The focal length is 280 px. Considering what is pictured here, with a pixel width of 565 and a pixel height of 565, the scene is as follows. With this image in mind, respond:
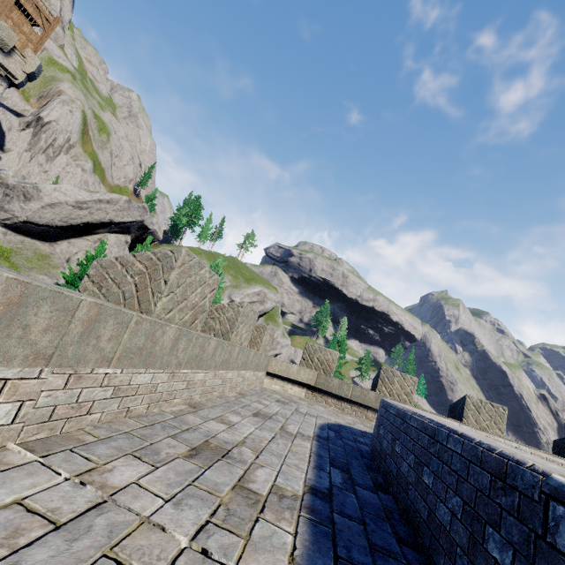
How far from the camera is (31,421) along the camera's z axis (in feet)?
6.53

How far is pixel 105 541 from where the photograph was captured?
1.38m

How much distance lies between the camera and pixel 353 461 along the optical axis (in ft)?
14.2

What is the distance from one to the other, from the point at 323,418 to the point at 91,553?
22.6ft

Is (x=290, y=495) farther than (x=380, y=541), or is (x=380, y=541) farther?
(x=290, y=495)

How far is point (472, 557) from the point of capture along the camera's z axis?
174 centimetres

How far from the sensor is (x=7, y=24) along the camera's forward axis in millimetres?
24234

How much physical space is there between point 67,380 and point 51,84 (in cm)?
7624

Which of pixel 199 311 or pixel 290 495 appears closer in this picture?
pixel 290 495

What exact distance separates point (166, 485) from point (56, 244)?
1718 inches

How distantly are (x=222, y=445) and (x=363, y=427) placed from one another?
641 centimetres

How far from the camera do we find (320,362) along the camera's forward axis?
11180 mm

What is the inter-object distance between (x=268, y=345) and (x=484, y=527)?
28.1 ft

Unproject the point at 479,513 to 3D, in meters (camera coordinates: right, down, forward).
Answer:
(1.25, 1.47, 1.79)

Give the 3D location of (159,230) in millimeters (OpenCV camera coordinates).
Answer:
(-19644, -8238, 45062)

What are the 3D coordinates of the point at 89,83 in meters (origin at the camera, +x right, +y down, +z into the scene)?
(-45.92, -47.39, 67.25)

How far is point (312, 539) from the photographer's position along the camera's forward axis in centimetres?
200

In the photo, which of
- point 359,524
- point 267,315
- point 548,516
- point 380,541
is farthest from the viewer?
point 267,315

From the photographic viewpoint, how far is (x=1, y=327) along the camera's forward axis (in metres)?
1.64

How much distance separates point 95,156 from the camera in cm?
5584

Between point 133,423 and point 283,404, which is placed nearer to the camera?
point 133,423

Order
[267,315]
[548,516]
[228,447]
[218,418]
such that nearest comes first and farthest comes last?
[548,516] → [228,447] → [218,418] → [267,315]

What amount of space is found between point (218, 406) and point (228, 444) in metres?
1.63
